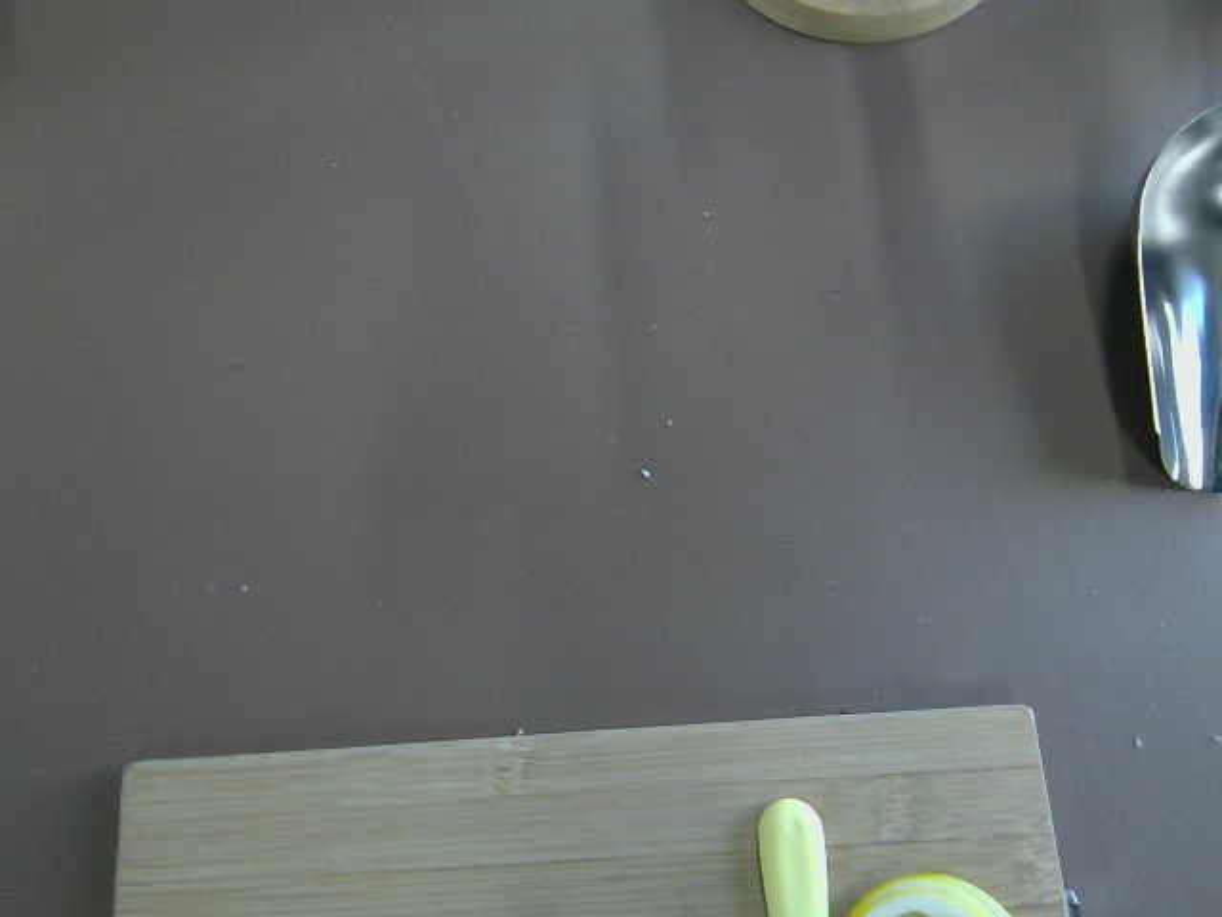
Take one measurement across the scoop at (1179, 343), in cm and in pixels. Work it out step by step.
Physical size ≈ 13.6 cm
Edge pixels: (1179, 132), (1179, 484)
Size in the image = 484 − 132 = 352 px
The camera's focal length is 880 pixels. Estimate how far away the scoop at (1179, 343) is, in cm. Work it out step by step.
Distance from the camera = focal length × physical size / size in the image = 880 × 13.6 / 352 = 34.0 cm
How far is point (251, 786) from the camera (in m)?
0.31
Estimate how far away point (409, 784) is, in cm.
30.9
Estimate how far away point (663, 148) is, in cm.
38.8
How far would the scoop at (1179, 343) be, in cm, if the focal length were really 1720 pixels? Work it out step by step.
Distance from the camera = focal length × physical size / size in the image = 1720 × 13.6 / 352 = 66.5 cm
